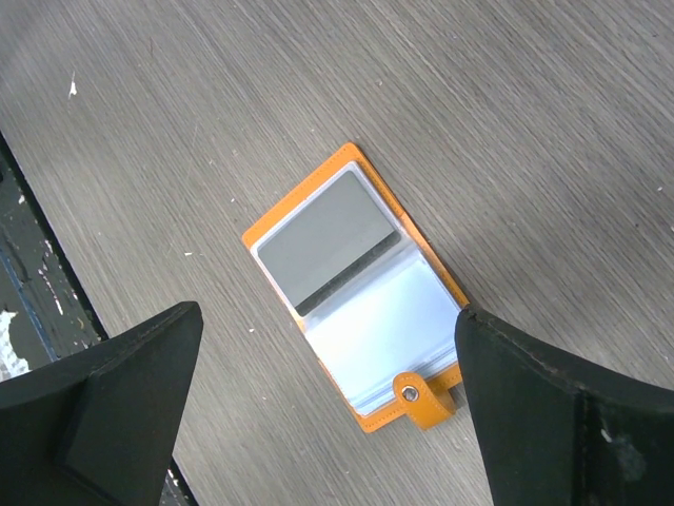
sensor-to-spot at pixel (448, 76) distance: 267 mm
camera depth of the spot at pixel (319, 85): 300 mm
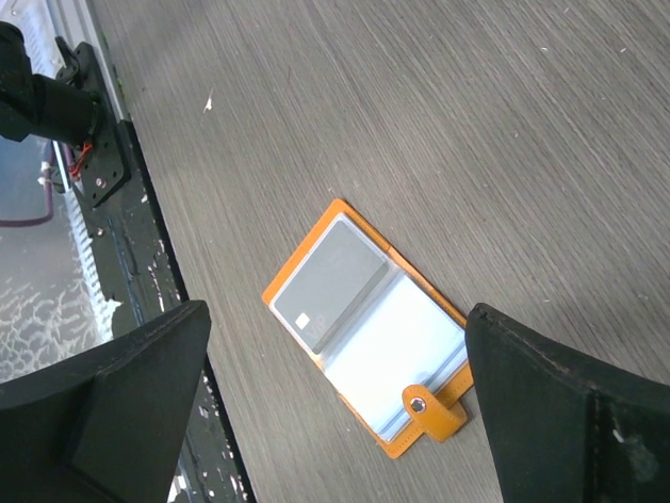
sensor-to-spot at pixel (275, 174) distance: 383 mm
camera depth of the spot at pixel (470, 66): 302 mm
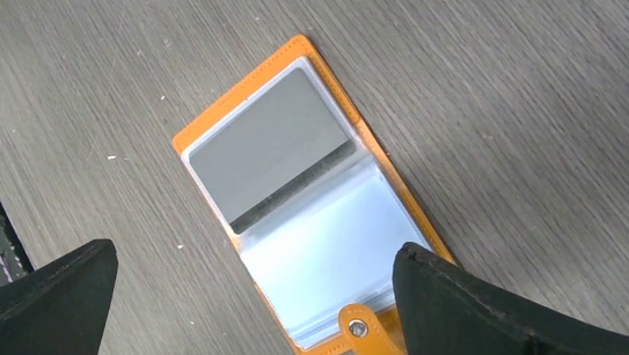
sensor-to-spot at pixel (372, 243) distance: 258 mm
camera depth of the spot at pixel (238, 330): 299 mm
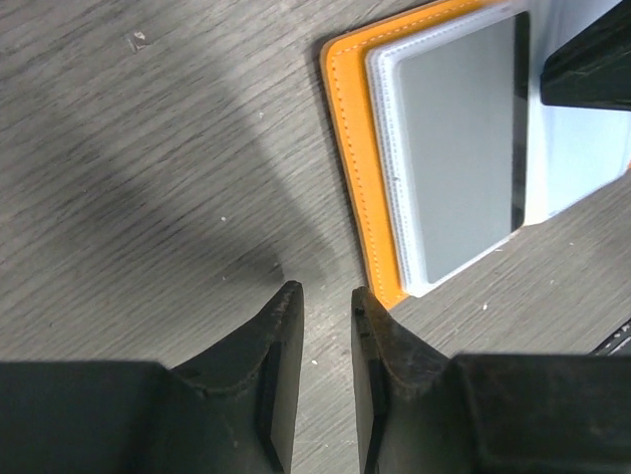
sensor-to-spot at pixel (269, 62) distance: 118 mm
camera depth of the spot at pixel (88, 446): 31 mm
